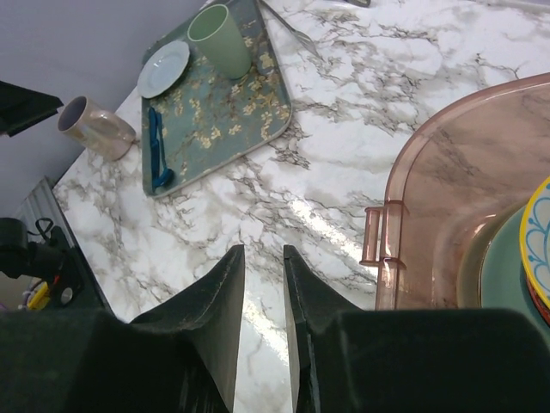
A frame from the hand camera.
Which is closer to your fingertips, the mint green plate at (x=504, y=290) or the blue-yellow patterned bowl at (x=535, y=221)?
the blue-yellow patterned bowl

